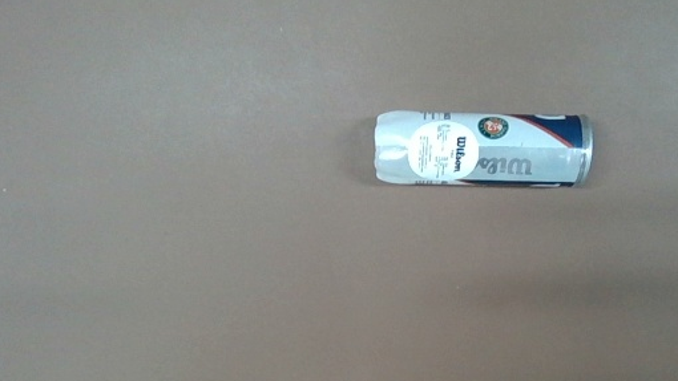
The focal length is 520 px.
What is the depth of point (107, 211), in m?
0.61
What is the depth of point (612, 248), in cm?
60.1
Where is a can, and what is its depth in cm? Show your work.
Location: (424, 149)
Endpoints: (375, 146), (591, 151)
Apparent size = √((591 − 375)² + (151 − 146)²) = 216 px
Actual size ≈ 21.4 cm
Depth = focal length × actual size / apparent size = 520 × 21.4 / 216 = 51.5 cm
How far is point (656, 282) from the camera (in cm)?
60.8
